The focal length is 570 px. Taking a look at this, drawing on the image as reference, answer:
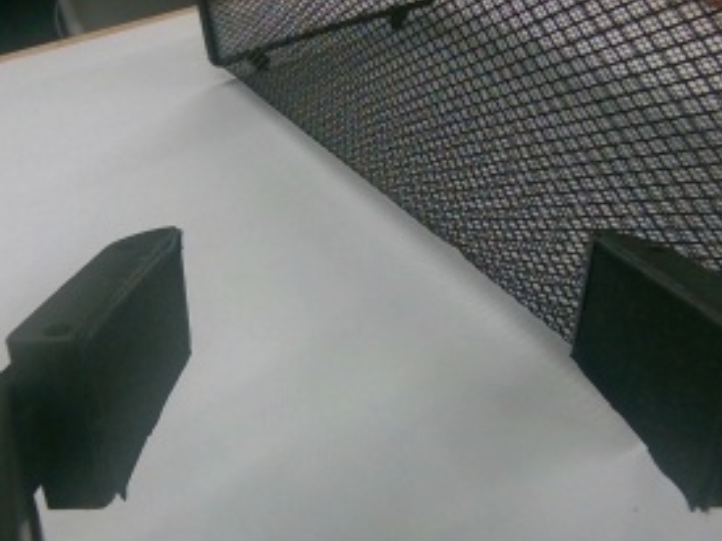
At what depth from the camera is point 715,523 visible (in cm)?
14.3

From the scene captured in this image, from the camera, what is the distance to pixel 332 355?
0.187 metres

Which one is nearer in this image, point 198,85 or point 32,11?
point 198,85

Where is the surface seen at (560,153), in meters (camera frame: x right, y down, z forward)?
(0.096, -0.056, 0.277)

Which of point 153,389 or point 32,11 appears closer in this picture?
point 153,389

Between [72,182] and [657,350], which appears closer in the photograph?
[657,350]

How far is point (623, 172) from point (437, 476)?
0.586 feet

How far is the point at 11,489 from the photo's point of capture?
55 mm

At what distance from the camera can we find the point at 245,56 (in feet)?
1.111

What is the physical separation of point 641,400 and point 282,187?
0.655 feet

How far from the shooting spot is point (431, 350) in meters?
0.188

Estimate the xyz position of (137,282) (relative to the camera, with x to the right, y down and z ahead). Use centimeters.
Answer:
(-3.4, 0.2, 8.6)

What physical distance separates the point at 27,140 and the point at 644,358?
32.4 cm

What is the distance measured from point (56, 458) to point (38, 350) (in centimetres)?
1.6

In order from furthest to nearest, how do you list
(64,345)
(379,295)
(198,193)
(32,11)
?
(32,11) → (198,193) → (379,295) → (64,345)

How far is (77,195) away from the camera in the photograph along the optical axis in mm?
263

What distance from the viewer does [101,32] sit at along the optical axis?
1.411 ft

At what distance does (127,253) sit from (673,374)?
0.086 metres

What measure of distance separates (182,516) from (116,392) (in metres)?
0.084

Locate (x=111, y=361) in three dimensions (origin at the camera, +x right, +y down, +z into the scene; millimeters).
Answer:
(-34, 13, 77)

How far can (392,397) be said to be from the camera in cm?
17.4

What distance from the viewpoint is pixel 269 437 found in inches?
6.49

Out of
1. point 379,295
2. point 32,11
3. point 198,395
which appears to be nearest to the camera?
point 198,395
